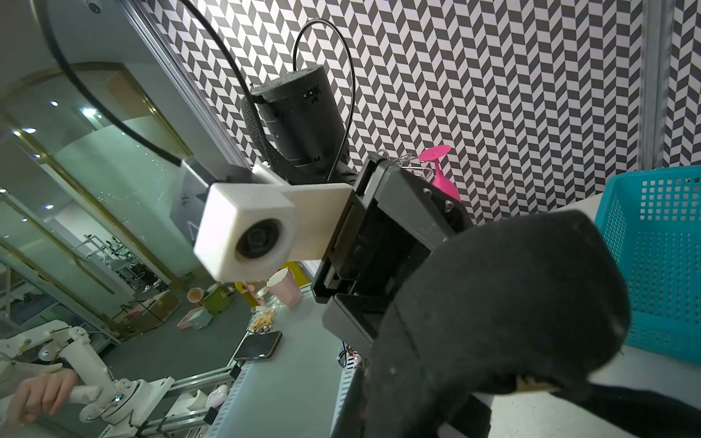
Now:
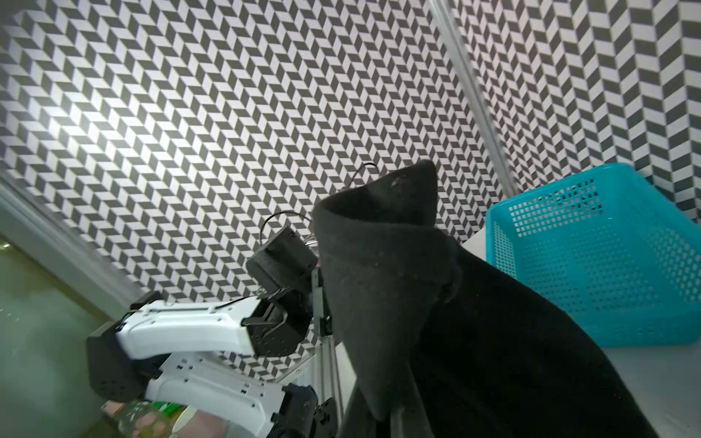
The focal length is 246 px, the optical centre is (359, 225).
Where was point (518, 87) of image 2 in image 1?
out of view
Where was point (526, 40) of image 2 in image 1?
out of view
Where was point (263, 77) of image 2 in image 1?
out of view
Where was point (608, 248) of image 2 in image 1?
out of view
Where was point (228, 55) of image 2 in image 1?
out of view
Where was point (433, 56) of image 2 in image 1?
out of view
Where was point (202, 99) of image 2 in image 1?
out of view
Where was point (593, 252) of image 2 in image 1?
out of view
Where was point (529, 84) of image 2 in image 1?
out of view
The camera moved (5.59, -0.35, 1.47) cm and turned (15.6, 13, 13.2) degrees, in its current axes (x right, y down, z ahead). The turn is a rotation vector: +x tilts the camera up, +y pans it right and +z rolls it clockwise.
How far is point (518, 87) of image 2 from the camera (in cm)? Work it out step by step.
Same point in image 1: out of view, so can't triangulate
Depth by eye ≈ 56.6 cm
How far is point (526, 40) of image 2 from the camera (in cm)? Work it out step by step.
Same point in image 1: out of view, so can't triangulate
Depth by eye ≈ 49.1 cm
